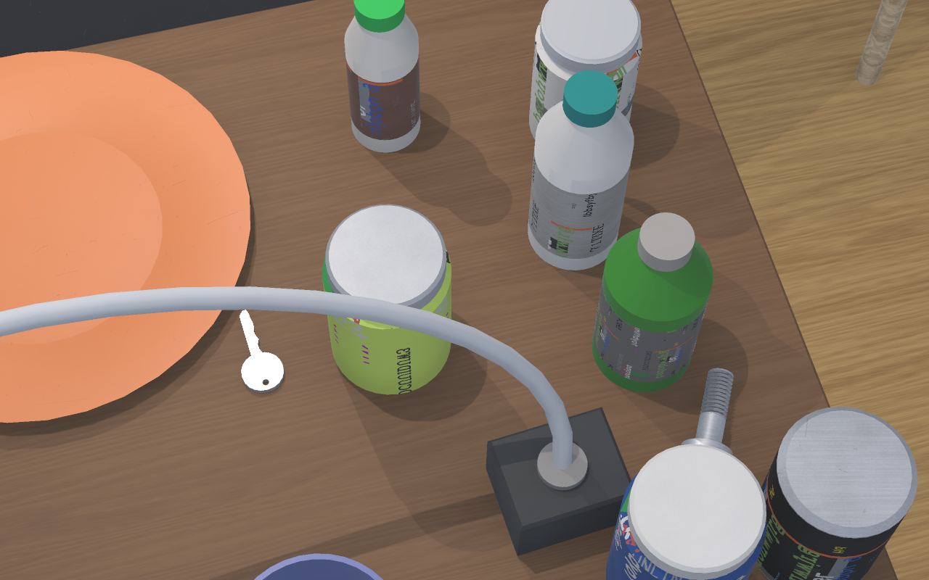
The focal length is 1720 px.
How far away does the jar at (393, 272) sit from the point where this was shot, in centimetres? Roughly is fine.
95 centimeters
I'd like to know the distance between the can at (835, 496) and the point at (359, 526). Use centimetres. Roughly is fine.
28 centimeters
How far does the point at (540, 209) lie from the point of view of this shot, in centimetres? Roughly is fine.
104 centimeters
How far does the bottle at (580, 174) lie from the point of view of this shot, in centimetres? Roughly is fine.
99 centimeters
